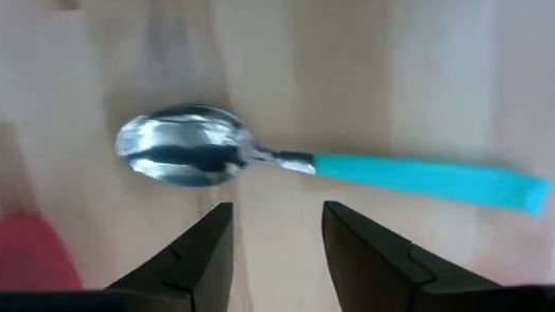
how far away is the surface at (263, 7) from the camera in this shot In this image, the depth of the surface at (263, 7) is roughly 14.9 centimeters.
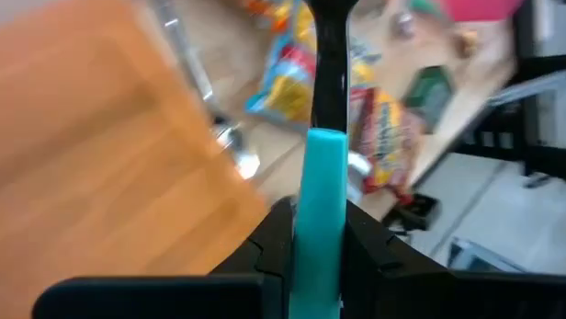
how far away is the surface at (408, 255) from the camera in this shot In this image, the depth of the surface at (408, 255) is roughly 6.6 centimeters.
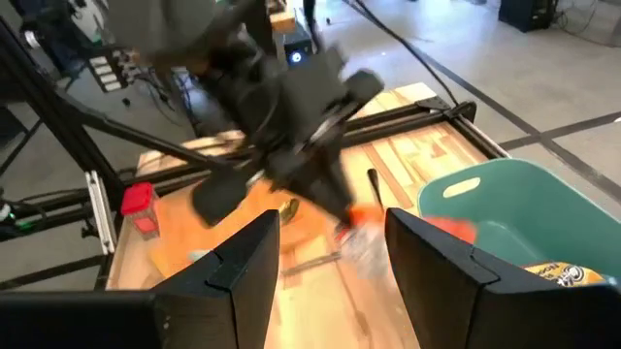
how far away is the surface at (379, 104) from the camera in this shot In this image, the depth of the surface at (379, 104) is roughly 80.5 centimeters.
